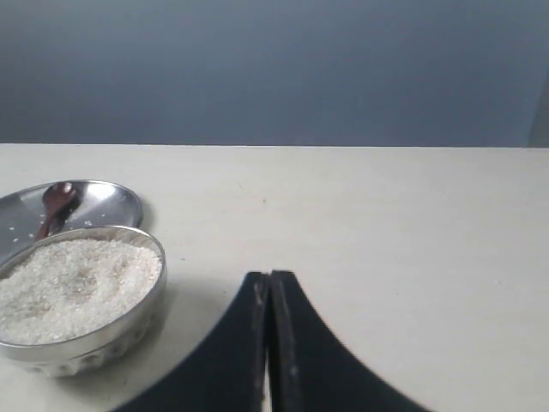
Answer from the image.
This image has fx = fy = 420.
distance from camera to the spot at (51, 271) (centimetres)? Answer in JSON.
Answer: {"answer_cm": 35.0}
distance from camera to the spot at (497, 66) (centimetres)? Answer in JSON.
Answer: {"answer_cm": 78.4}
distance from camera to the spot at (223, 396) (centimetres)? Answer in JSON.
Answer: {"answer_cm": 6.2}
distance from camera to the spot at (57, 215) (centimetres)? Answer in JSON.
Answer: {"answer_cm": 51.5}
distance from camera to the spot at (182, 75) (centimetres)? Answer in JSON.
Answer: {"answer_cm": 86.6}
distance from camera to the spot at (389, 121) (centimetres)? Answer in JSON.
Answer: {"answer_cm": 85.5}
